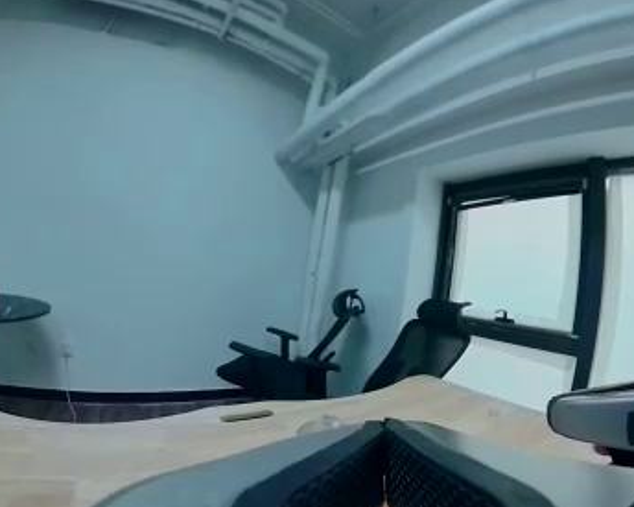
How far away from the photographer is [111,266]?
5.498 ft

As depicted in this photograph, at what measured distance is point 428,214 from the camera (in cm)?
159.0

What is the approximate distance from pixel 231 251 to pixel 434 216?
1.43 m

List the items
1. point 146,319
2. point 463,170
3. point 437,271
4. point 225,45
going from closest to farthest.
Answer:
point 463,170
point 437,271
point 146,319
point 225,45

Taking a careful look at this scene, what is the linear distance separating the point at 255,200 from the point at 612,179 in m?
2.24

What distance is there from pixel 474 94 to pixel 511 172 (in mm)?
481

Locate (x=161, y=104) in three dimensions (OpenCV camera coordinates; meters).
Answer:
(-1.120, -1.056, 1.824)

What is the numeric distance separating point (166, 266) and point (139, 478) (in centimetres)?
173.5

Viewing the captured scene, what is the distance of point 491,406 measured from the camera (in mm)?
621

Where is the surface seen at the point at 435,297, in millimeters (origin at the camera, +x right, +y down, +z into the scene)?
(718, 264, 1572)

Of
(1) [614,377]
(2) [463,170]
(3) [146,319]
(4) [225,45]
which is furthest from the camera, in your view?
(4) [225,45]

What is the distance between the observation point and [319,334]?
189.2cm

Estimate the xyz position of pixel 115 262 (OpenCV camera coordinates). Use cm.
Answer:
(-131.6, 3.3, 168.8)

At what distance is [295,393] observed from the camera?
137.0 centimetres

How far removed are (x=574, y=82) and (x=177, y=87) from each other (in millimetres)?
2378

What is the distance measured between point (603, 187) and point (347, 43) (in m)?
2.39

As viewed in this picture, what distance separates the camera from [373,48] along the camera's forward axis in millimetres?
2031

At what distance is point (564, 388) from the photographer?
87.0 cm

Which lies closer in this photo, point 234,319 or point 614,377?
point 614,377

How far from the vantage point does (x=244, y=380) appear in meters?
1.46

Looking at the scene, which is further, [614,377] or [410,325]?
[410,325]

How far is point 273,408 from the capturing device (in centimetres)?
59.6

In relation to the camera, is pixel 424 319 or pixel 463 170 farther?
pixel 463 170
